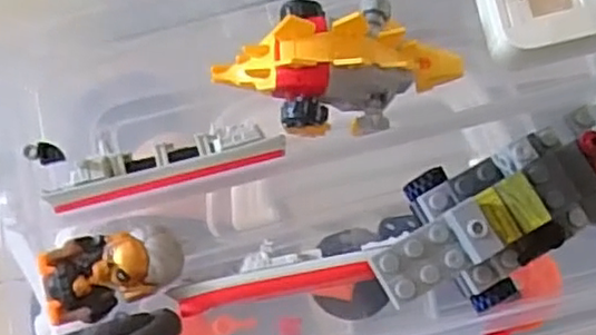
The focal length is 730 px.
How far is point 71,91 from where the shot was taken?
0.969 m

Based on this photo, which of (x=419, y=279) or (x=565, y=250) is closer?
(x=419, y=279)

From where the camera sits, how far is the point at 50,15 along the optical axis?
951mm

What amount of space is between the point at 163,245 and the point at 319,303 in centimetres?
6.6

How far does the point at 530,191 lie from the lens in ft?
0.649

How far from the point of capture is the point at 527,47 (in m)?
0.211

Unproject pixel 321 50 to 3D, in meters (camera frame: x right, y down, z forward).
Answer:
(0.007, -0.033, 0.206)

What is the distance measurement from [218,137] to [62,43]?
801 millimetres

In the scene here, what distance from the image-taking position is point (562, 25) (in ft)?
0.688

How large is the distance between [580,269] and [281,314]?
0.380 ft

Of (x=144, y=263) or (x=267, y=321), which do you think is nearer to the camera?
(x=144, y=263)

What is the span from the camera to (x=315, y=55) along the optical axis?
0.677ft

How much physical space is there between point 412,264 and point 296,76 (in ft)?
0.203

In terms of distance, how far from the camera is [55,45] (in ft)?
3.144

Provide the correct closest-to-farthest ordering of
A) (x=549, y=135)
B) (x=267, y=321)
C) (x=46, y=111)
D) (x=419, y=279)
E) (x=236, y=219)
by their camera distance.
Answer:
(x=419, y=279)
(x=549, y=135)
(x=267, y=321)
(x=236, y=219)
(x=46, y=111)

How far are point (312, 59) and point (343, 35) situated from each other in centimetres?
1.1

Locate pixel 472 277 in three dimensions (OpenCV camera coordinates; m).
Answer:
(0.050, 0.031, 0.206)

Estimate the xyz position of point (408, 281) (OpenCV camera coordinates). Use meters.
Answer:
(0.029, 0.030, 0.194)

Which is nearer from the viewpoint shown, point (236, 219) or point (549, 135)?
point (549, 135)

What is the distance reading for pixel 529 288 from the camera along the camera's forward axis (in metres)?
0.251

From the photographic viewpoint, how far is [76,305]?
22.2 centimetres

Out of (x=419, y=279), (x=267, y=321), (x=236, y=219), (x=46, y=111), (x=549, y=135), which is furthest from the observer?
(x=46, y=111)

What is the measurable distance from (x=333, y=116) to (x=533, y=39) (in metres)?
0.066
